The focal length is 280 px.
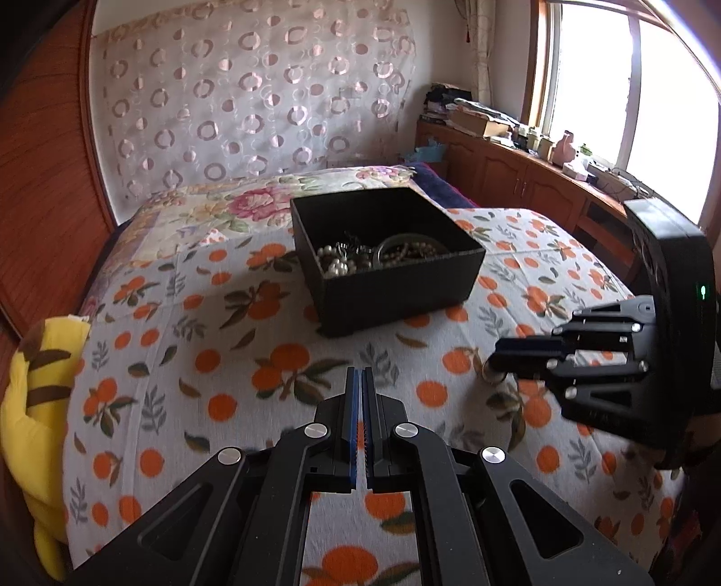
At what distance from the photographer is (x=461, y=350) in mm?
196

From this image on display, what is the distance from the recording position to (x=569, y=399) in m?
0.108

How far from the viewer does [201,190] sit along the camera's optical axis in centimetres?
106.4

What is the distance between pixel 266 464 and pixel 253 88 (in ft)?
6.759

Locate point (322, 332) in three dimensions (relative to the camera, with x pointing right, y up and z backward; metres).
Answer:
(-0.028, -0.019, -0.202)

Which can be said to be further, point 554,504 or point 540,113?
point 540,113

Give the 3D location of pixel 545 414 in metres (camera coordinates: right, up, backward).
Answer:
(0.132, -0.076, -0.155)

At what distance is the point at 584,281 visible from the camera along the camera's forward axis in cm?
27.4

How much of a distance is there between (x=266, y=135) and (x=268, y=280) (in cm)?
187.9

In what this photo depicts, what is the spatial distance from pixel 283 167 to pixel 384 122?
2.771 feet

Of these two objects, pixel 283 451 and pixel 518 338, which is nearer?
pixel 283 451

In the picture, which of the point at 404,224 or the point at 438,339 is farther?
the point at 404,224

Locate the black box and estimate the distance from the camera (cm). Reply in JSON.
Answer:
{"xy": [397, 297], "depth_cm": 19.1}

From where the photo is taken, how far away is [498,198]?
143.3cm

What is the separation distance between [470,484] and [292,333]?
0.161 m

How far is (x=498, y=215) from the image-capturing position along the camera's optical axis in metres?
0.376

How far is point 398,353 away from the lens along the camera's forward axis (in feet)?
0.632

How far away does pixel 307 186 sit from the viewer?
3.588 ft
